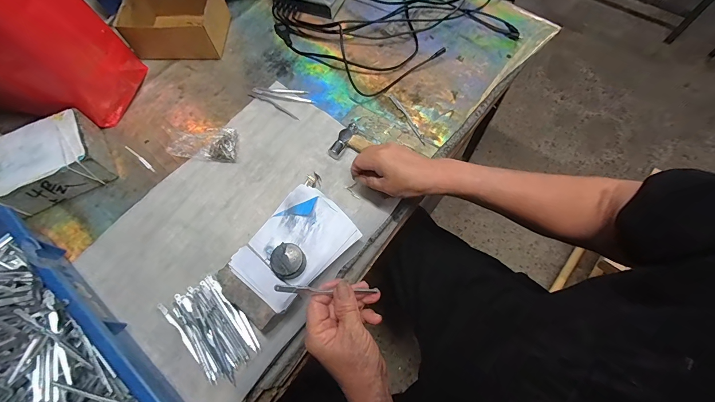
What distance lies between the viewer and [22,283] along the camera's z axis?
1.240ft

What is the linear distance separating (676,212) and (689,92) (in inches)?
48.89

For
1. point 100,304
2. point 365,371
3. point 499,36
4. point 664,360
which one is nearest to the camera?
point 664,360

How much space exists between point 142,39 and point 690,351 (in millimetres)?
730

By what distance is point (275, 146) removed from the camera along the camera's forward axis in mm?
505

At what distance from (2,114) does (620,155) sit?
4.871 feet

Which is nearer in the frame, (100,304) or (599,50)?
(100,304)

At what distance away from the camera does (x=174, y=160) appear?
0.502 meters

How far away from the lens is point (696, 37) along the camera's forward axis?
1106 millimetres

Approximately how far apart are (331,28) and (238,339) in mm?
496

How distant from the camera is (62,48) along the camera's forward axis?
0.427m

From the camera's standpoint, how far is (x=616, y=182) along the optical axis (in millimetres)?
330

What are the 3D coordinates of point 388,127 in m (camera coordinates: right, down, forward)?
(0.049, -0.115, 0.515)

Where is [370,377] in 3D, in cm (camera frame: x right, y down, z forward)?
(1.2, 15.5, 28.9)

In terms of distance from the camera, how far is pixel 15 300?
0.362m

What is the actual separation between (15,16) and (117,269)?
313mm

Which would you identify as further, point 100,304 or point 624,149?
point 624,149

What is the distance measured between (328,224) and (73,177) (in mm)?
360

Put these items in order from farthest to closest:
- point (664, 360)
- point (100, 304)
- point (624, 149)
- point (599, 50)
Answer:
point (599, 50), point (624, 149), point (100, 304), point (664, 360)

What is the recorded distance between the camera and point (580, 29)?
4.021ft

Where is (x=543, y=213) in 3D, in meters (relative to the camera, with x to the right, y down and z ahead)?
(0.199, 0.014, 0.352)

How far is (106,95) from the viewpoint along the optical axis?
1.649 ft

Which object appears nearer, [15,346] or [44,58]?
[15,346]
